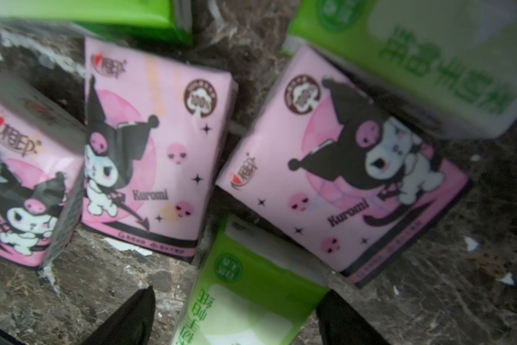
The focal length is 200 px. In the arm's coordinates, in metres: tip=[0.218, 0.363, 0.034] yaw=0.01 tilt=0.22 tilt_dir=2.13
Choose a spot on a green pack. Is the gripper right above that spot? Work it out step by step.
Green pack: pixel (243, 307)
Where the gripper would land: (234, 295)
Error right in the picture: about 0.005 m
Error up in the picture: about 0.002 m
Picture right, in the arm's axes = (cos(yaw), sin(yaw)) = (cos(0.01), sin(0.01)) = (1.000, 0.010)
Picture up, in the arm's axes = (-sin(yaw), cos(yaw)) = (-0.010, 1.000)
Move = error right * picture right + error up * picture up = 0.005 * (1.000, 0.010) + 0.002 * (-0.010, 1.000) = (0.005, 0.002) m
Goal = tip + move = (0.218, 0.363) + (0.005, 0.002) = (0.223, 0.365) m
Length of the move = sqrt(0.005^2 + 0.002^2) = 0.005 m
Lined up (within 0.02 m)? 0.005 < 0.02, so yes
